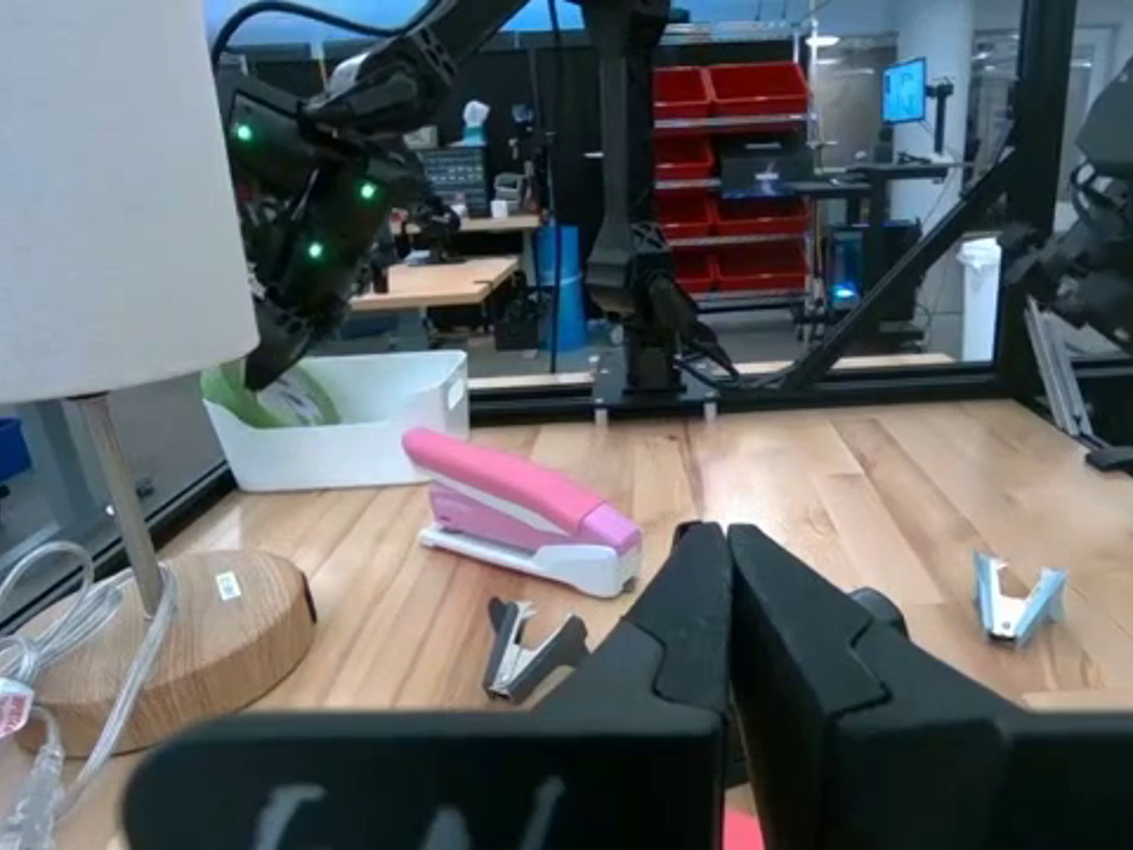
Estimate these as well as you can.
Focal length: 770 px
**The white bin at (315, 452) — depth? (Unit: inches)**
24.3 inches

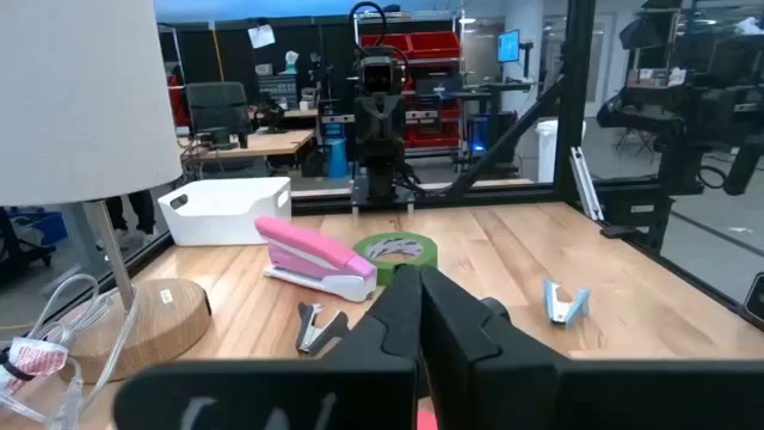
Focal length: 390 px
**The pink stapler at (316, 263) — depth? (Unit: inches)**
18.6 inches

